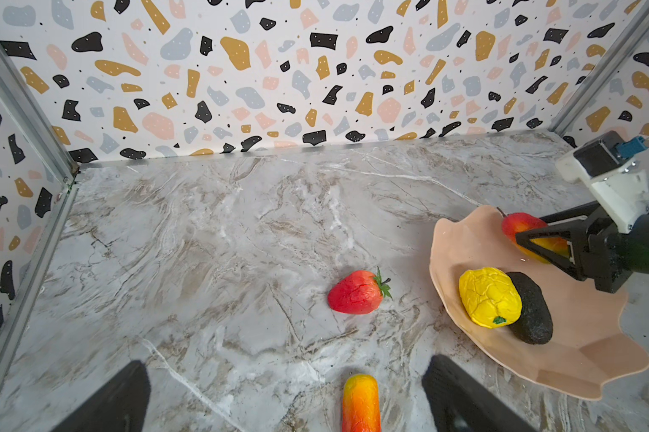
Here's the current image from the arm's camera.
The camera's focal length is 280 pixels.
**Scanning this image left to right, as in English, would you reach the yellow fruit near [490, 297] before or after the centre?
[1] before
[2] after**
[2] after

**With left and right reversed by mistake, which of the strawberry near [355, 297] or the yellow fruit near [490, 297] would be picked as 'the one on the right'?
[1] the yellow fruit
[2] the strawberry**
[2] the strawberry

